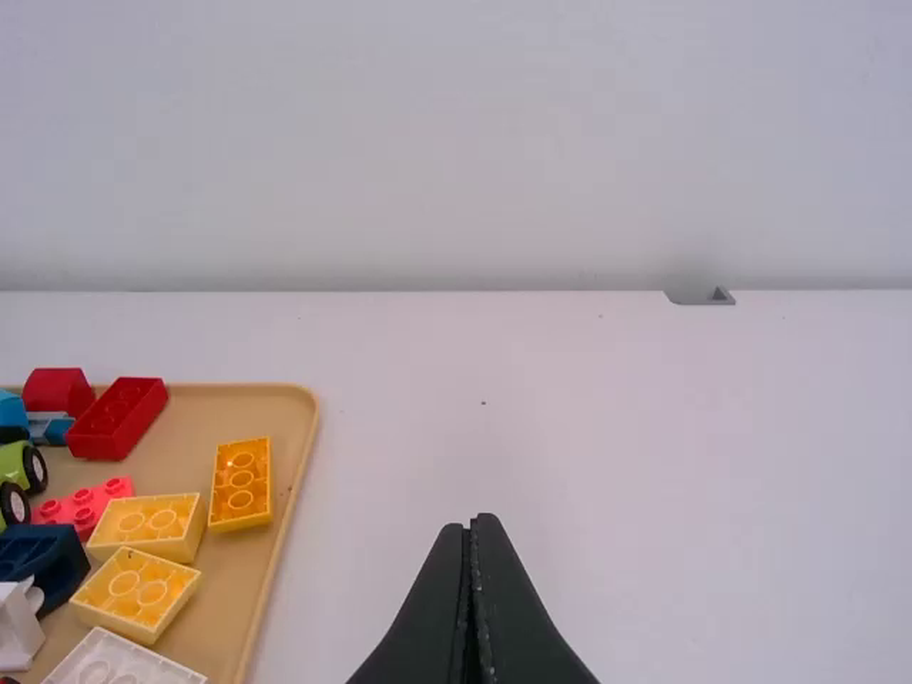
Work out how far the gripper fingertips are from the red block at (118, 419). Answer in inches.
13.9
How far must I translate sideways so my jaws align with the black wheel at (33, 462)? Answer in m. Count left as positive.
+0.264
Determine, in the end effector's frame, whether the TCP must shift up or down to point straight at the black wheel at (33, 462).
down
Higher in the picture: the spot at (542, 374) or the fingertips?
the spot at (542, 374)
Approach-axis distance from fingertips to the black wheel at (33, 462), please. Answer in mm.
199
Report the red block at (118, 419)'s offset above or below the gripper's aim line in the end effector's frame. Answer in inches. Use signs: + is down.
+5.1
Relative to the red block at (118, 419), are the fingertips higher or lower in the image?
lower
